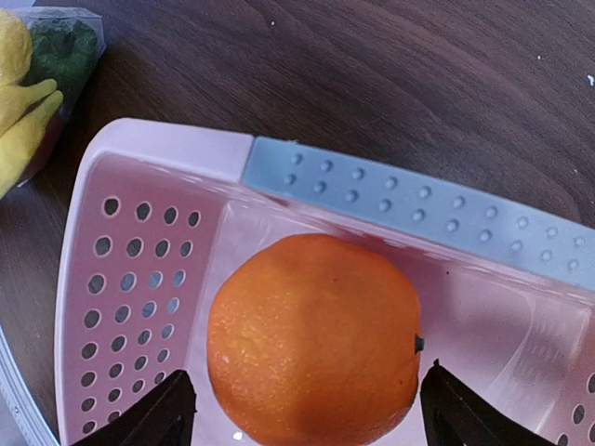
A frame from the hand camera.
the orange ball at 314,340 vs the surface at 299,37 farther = surface at 299,37
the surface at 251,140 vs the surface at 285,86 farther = surface at 285,86
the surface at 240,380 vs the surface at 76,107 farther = surface at 76,107
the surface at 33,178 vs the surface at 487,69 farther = surface at 33,178
